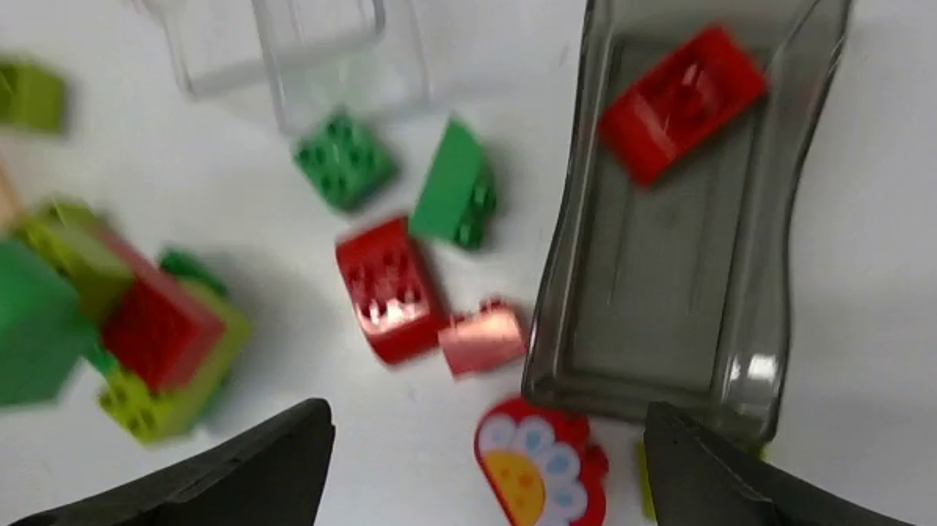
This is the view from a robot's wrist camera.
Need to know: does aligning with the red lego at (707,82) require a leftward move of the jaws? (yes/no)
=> no
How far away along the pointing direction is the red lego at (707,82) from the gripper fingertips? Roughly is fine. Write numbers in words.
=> fourteen centimetres
